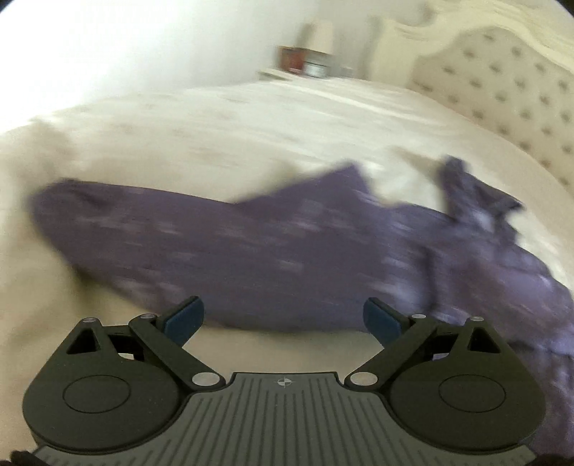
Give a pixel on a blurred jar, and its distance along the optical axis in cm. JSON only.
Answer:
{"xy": [315, 68], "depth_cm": 134.7}

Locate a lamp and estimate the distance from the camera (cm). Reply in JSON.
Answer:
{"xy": [321, 36], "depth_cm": 128.8}

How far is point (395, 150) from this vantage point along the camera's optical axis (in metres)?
0.51

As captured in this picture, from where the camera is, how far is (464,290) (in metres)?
0.25

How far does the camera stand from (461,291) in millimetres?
250

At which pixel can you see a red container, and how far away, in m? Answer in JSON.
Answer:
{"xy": [292, 59], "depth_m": 1.297}

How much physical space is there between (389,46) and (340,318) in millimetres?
1623

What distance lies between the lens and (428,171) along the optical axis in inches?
18.38

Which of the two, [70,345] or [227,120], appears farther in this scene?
[227,120]

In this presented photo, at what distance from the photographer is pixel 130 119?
350mm

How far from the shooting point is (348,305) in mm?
170

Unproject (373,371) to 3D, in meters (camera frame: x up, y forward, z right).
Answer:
(-0.035, 0.064, 0.024)

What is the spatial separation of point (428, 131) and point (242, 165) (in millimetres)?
698

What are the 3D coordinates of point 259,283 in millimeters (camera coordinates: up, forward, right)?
(-31, 193, -19)

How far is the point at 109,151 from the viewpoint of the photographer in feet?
0.92

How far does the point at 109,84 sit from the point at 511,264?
1471mm

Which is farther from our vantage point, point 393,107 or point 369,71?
point 369,71

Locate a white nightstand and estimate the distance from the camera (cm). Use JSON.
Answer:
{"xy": [276, 74], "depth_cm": 133.2}

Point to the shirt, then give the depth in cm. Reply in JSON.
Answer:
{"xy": [222, 251], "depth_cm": 21.5}

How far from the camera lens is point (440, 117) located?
887 millimetres

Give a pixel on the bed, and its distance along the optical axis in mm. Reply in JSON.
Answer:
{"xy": [215, 125], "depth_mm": 393}

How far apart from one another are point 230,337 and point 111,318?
0.08 m
